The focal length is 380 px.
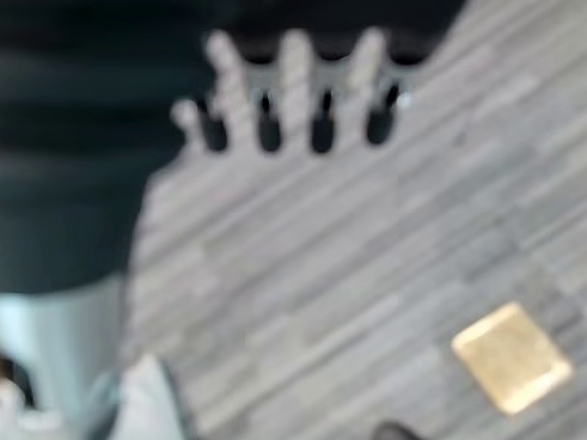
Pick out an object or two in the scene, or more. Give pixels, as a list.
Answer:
- small gold-coloured square plate (511, 356)

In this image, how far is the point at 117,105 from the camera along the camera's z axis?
3.41 inches

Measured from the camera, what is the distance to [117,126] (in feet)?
0.290

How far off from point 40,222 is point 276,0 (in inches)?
3.10

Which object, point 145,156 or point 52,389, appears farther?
point 52,389

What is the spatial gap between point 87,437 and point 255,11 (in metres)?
0.173

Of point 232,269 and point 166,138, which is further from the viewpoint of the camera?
point 232,269

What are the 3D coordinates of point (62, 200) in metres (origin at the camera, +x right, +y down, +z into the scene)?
(-0.056, -0.005, 0.093)

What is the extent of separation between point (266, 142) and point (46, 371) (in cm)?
11.1

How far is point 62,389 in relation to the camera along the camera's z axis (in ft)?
0.447

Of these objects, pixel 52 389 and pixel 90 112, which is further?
pixel 52 389

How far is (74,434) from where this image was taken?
153 millimetres

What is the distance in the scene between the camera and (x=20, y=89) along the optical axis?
76 mm

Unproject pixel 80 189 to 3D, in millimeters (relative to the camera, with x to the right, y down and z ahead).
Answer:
(-51, -7, 93)

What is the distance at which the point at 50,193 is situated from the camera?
0.089 meters

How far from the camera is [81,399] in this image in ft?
0.475

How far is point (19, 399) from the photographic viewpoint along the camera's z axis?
136 millimetres

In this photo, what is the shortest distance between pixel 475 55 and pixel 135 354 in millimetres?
870
